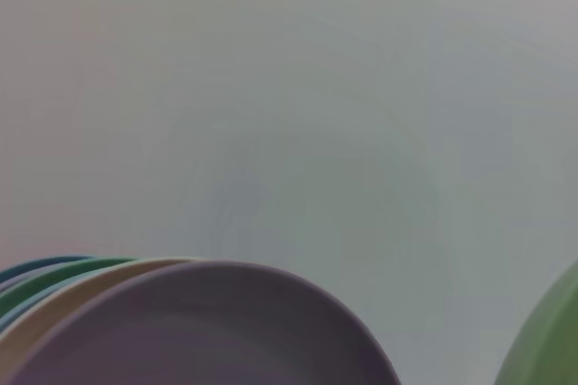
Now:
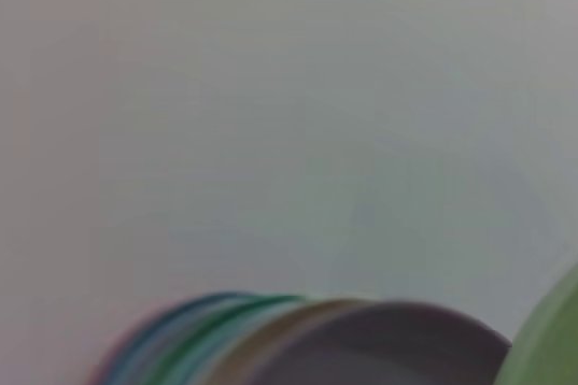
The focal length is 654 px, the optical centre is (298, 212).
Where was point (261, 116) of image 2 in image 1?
[117, 70]
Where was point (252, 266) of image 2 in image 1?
[102, 231]
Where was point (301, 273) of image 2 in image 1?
[157, 240]
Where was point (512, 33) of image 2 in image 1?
[384, 6]
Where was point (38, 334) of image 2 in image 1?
out of view
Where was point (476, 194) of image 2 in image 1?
[341, 165]
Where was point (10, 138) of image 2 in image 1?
out of view
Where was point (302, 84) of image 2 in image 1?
[165, 39]
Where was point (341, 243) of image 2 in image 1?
[201, 210]
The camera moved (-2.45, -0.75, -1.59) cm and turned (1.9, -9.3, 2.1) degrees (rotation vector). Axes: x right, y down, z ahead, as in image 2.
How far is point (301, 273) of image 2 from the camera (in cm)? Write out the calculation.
Same point in image 1: (157, 240)
Lens distortion: small
Without the rotation = (157, 240) rotated by (-1.9, 9.3, -2.1) degrees = (267, 264)
Parallax in x = 267 - 301 = -34 px
Pixels from centre = 267 - 298 = -31 px
Depth = (focal length · move right - pixels from centre · move ahead) / parallax = (654 · (-2.45) - (-31) · (-1.59)) / (-34) = (-1602.3 - 49.29) / (-34) = -1651.59 / (-34) = 48.6 cm
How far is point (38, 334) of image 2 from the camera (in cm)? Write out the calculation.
Same point in image 1: out of view, so can't triangulate
Estimated depth ≈ 42.9 cm
